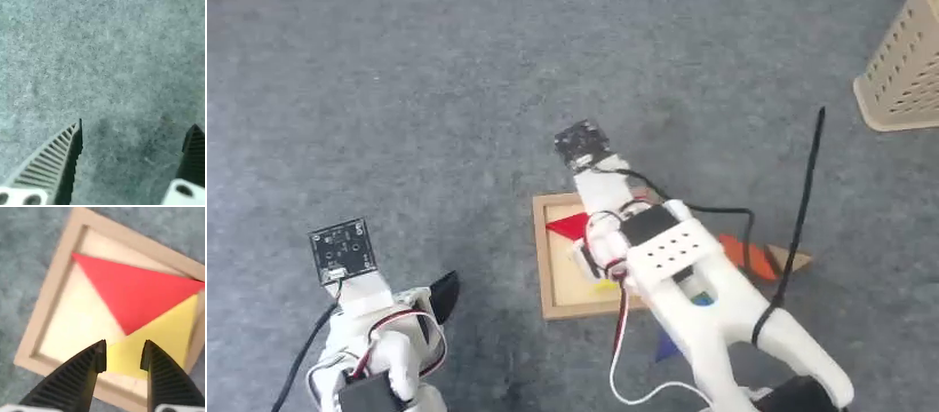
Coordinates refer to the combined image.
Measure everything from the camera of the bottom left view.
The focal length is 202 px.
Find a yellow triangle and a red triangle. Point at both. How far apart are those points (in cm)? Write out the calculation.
Yellow triangle: pixel (169, 330), depth ≈ 14.9 cm
Red triangle: pixel (138, 296), depth ≈ 14.6 cm
Difference in the image plane ≈ 3.4 cm
Depth difference = 14.9 − 14.6 = 0.3 cm
Distance = √(difference in the image plane² + depth difference²) = √(3.4² + 0.3²) = 3.4 cm
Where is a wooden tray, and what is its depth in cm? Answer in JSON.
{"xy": [52, 289], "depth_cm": 14.2}
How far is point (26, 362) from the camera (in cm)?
14.9
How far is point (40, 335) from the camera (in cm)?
14.9
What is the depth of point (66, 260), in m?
0.14
